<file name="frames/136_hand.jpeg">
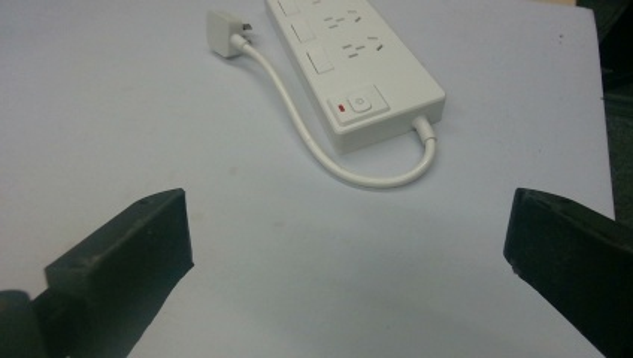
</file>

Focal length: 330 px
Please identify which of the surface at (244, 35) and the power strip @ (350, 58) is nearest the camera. The power strip @ (350, 58) sits closer.
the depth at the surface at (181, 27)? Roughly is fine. Approximately 35 cm.
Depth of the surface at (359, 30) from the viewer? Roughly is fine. The depth is 28 cm.
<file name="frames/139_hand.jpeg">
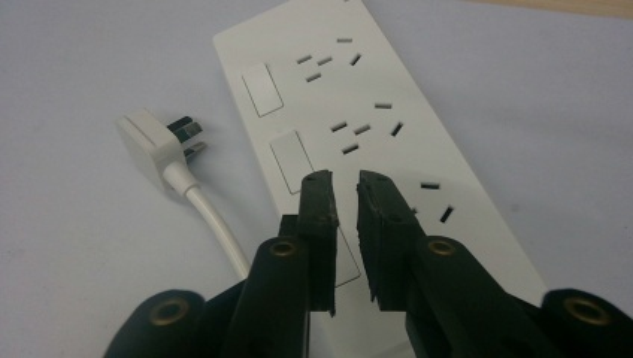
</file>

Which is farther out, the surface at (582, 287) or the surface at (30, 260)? My answer is the surface at (30, 260).
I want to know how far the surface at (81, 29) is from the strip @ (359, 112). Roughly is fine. Around 22 cm.
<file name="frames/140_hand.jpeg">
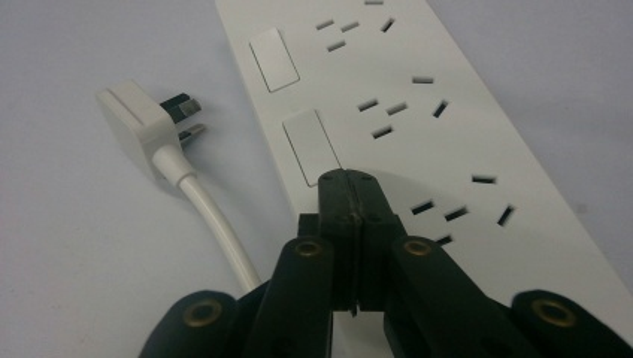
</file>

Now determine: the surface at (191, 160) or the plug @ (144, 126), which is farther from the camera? The surface at (191, 160) lies farther out.
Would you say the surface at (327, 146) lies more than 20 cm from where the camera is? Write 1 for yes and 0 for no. 0
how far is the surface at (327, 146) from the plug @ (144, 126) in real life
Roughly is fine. About 7 cm, straight-line.
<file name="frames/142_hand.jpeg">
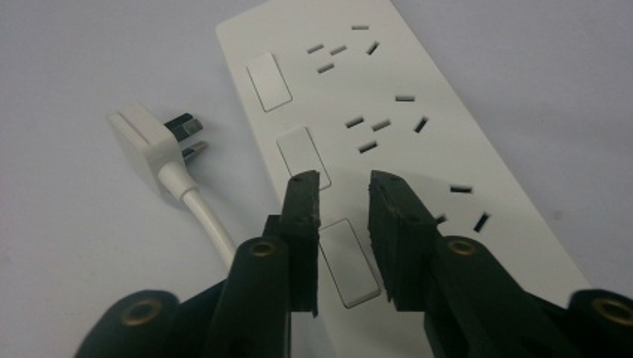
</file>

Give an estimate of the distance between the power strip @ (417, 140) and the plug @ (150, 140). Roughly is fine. Around 11 cm.
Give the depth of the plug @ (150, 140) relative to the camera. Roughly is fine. About 14 cm.
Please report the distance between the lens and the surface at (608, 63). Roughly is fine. I'd estimate 15 cm.
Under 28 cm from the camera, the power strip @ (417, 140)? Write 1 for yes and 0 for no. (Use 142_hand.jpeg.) 1
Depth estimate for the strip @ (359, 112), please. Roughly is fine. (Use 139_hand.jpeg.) It's 15 cm away.
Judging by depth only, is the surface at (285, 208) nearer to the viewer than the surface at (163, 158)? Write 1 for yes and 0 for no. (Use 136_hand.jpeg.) 1
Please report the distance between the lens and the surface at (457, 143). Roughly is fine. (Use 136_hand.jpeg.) Somewhere near 24 cm.
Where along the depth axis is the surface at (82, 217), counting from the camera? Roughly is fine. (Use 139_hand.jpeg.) I'd say 19 cm.
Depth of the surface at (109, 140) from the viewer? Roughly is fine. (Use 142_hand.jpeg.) Close to 19 cm.
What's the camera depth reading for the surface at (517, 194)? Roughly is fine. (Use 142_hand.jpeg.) It's about 12 cm away.
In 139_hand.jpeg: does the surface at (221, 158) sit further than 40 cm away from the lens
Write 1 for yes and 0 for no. 0
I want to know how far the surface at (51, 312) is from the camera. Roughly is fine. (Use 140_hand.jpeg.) Roughly 14 cm from the viewpoint.
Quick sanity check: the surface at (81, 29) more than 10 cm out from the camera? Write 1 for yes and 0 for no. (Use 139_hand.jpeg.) 1
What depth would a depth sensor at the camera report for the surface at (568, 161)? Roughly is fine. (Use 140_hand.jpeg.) The surface at (568, 161) sits about 13 cm away.
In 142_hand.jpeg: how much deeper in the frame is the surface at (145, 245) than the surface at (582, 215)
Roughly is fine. Estimated 3 cm.
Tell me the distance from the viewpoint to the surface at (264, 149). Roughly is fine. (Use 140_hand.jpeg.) The surface at (264, 149) sits about 15 cm away.
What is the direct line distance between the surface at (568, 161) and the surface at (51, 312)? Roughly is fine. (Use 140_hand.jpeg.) roughly 23 cm
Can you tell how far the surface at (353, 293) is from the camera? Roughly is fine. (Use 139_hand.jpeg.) 12 cm from the camera.
